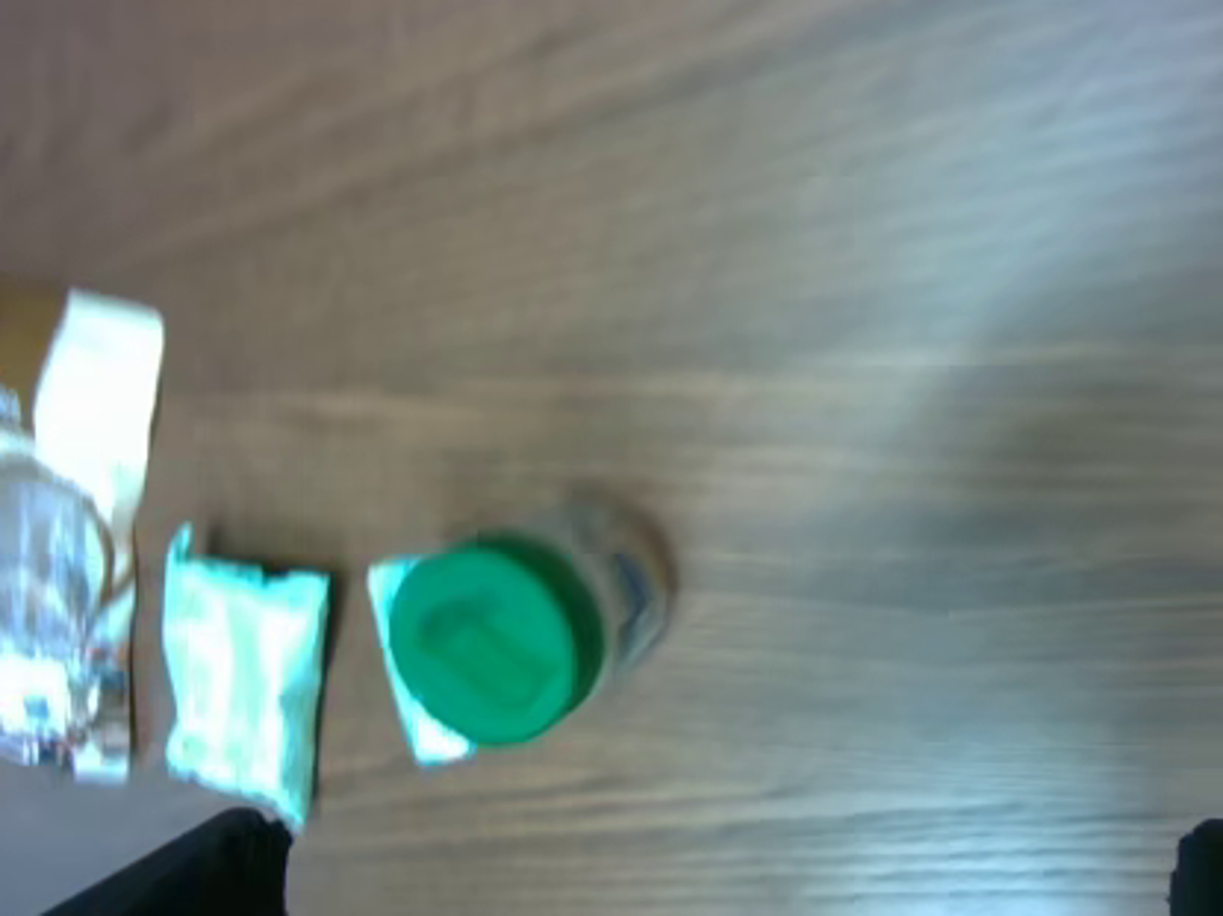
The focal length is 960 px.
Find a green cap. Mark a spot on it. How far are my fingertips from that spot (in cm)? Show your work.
Where the fingertips would meet: pixel (750, 864), depth ≈ 9.5 cm
Green cap: pixel (496, 619), depth ≈ 29.1 cm
Forward = object depth − fingertip depth = 29.1 − 9.5 = 19.6 cm
Right of the fingertips ≈ -7.8 cm
Down from the fingertips ≈ -0.3 cm
Distance = √(forward² + right² + down²) = √(19.6² + (-7.8)² + (-0.3)²) = 21.1 cm
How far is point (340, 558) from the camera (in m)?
0.409
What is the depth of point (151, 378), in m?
0.414
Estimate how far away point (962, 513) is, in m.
0.329
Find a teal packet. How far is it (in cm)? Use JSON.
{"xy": [246, 617], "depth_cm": 39.5}
